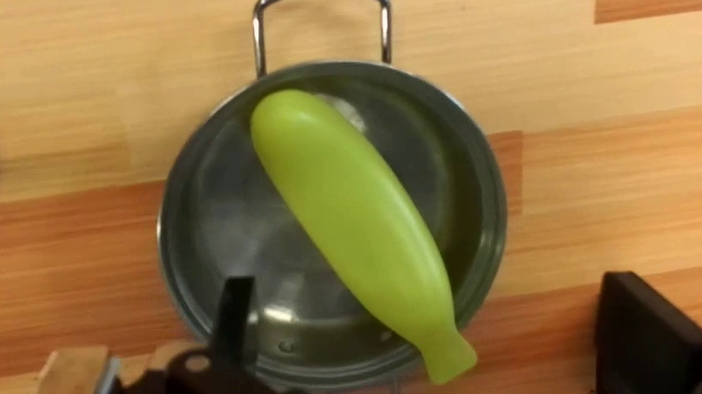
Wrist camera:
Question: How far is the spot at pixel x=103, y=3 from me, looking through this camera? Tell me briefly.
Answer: Maybe 18.7 centimeters.

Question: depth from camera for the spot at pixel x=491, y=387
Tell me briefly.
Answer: Around 24.6 centimeters.

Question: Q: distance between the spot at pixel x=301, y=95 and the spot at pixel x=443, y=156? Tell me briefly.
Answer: They're about 5.2 centimeters apart.

